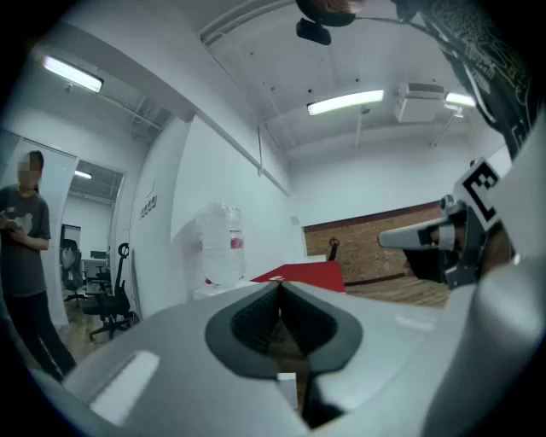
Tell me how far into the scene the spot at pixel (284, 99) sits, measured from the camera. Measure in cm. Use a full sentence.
From the look of it, the spot at pixel (284, 99) is 145.4 cm from the camera.
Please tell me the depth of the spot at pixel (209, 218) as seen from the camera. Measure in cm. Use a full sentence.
The distance between the camera and the spot at pixel (209, 218) comes out to 60.0 cm.
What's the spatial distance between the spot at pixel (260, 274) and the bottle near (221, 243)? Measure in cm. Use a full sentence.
The spot at pixel (260, 274) and the bottle near (221, 243) sit about 79.9 cm from each other.
